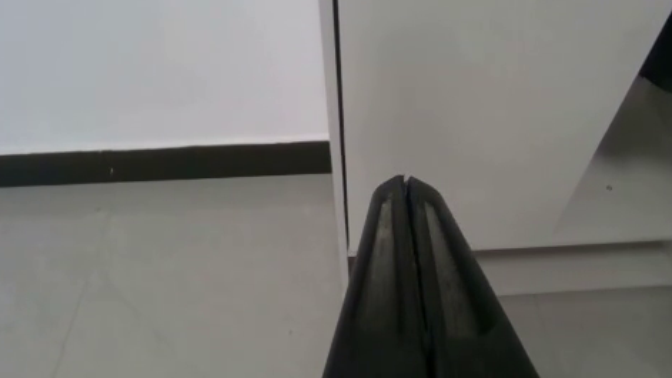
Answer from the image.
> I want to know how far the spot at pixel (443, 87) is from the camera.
12.7 inches.
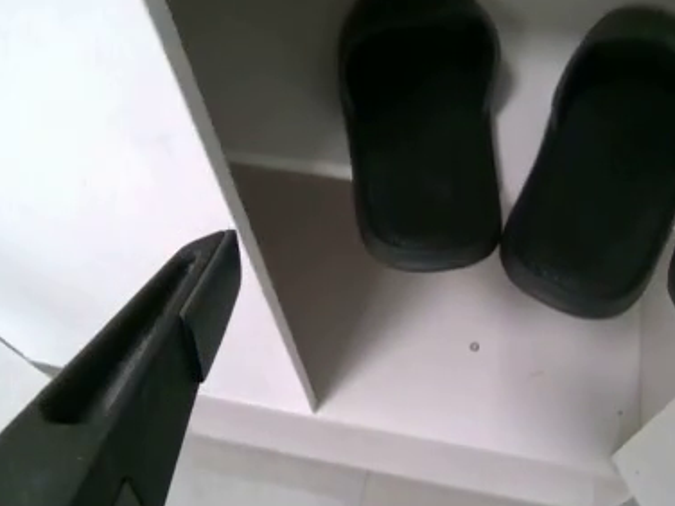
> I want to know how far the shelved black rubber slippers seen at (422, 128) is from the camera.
11.6 inches.
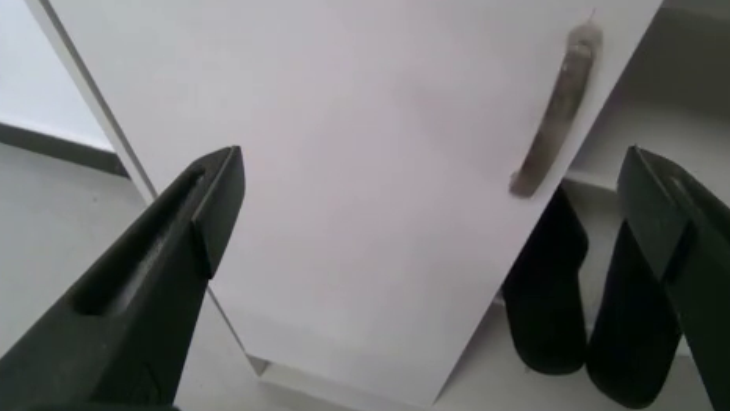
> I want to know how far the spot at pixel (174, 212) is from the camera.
3.9 inches.
